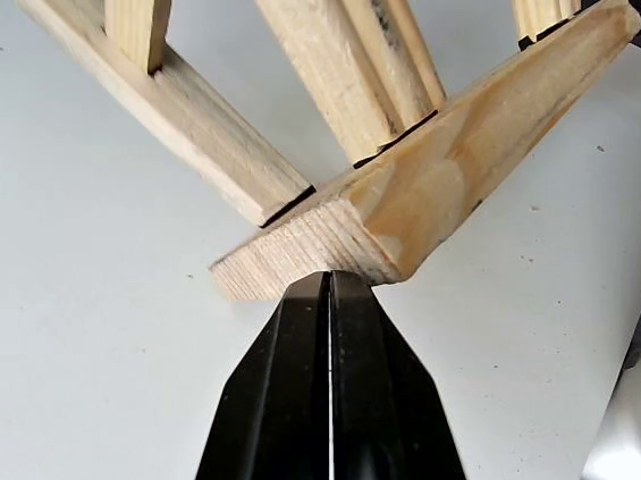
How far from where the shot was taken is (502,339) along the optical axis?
19.3 centimetres

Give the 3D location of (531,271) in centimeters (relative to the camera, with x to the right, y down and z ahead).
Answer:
(13.9, 2.1, 22.7)

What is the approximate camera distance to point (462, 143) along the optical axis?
0.10 metres

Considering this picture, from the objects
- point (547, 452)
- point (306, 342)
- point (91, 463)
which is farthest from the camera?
point (547, 452)

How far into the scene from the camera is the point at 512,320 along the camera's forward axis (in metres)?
0.20

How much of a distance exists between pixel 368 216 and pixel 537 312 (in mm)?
182

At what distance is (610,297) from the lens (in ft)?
0.74

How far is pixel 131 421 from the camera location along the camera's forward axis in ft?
0.46

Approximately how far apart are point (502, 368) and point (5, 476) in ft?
0.74

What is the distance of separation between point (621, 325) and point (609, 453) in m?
0.08

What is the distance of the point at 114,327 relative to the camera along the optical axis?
161mm

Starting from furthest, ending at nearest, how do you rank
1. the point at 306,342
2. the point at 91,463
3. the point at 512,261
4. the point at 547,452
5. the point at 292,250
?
the point at 512,261 → the point at 547,452 → the point at 91,463 → the point at 292,250 → the point at 306,342

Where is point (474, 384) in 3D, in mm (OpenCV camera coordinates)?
(80, 75, 176)

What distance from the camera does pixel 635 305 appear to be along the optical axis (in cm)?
22.5

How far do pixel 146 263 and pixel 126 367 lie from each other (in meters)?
0.05

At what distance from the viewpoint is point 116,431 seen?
0.14 meters

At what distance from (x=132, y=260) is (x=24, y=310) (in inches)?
1.95

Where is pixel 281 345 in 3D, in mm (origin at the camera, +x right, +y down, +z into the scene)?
(-8, 21, 66)

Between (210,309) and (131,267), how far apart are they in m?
0.05

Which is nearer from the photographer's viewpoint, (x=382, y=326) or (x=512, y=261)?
(x=382, y=326)

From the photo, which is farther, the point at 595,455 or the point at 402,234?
the point at 595,455

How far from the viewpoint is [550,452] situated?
16.3 centimetres

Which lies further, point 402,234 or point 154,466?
point 154,466
